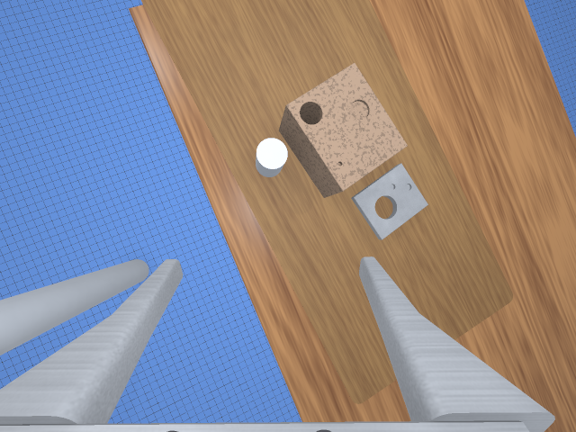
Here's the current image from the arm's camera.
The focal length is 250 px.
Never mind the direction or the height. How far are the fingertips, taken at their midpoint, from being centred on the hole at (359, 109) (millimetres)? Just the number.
185
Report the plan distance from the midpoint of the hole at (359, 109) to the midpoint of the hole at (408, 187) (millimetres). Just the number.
125
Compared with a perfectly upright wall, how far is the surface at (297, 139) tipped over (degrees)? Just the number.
0
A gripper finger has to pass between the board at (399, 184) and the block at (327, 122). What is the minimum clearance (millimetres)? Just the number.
21
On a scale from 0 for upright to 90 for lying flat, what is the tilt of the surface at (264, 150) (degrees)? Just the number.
90
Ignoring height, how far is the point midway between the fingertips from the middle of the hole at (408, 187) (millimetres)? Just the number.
223
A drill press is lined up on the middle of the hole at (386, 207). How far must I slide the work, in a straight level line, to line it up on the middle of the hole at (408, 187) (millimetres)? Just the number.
45
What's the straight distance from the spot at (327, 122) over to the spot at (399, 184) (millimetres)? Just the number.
150
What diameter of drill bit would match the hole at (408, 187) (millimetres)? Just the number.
10
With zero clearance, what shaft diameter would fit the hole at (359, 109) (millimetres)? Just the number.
23
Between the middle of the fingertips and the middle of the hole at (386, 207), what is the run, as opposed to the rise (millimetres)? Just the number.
181
